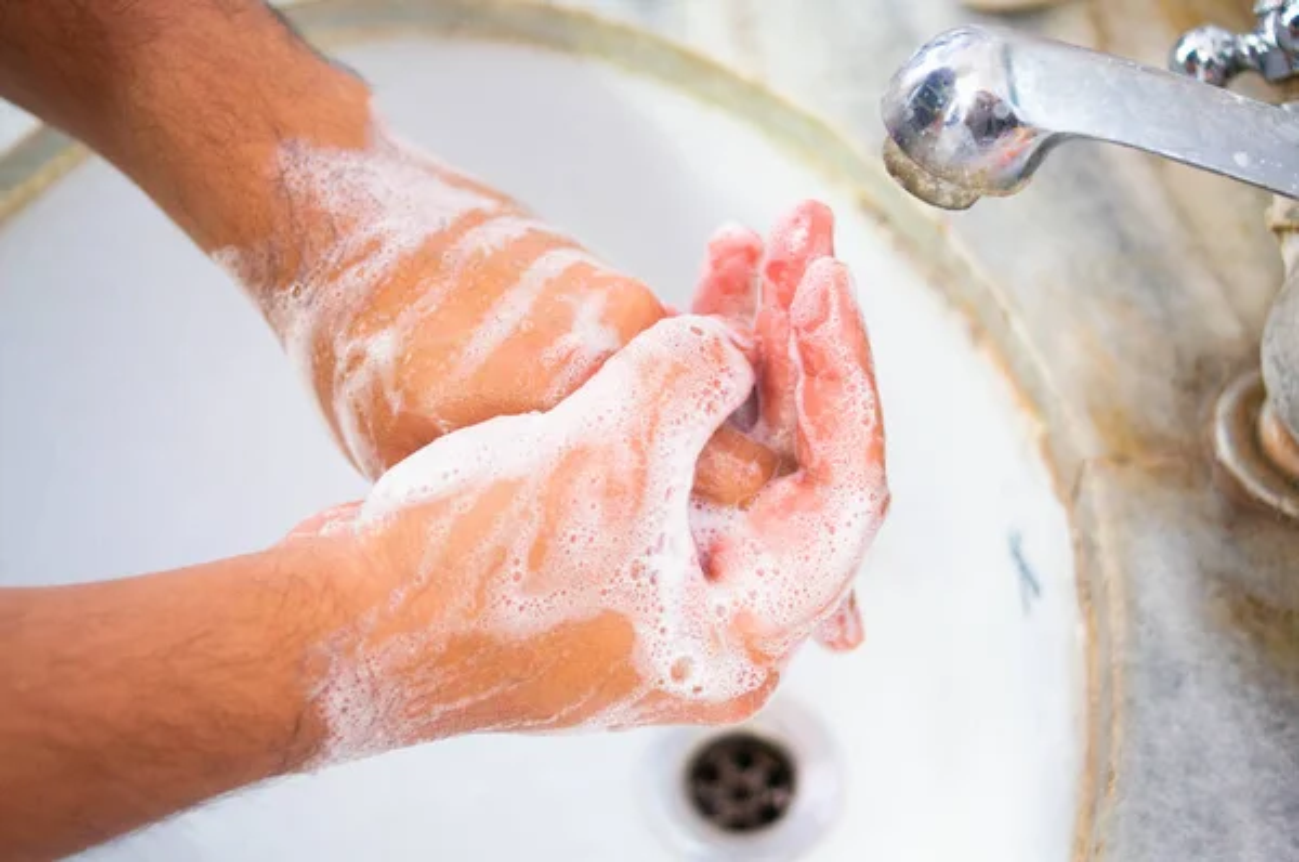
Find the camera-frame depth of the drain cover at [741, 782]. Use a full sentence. Seen from the camera, the drain cover at [741, 782] lies at a depth of 61.4cm.
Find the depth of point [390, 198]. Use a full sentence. Seen from the camera, point [390, 198] lies at a depth of 57.3cm.
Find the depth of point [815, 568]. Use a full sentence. Seen from the camera, point [815, 568] lies at a depth of 49.4cm.
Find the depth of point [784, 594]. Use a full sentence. Seen from the camera, point [784, 594] lies at a depth of 49.5cm.
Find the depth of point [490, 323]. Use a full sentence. Seen from the camera, point [490, 323] lies at a depth of 53.8cm.
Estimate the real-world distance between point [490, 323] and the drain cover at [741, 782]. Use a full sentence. Taking depth into account, point [490, 323] and the drain cover at [741, 782] are 19.1cm apart.
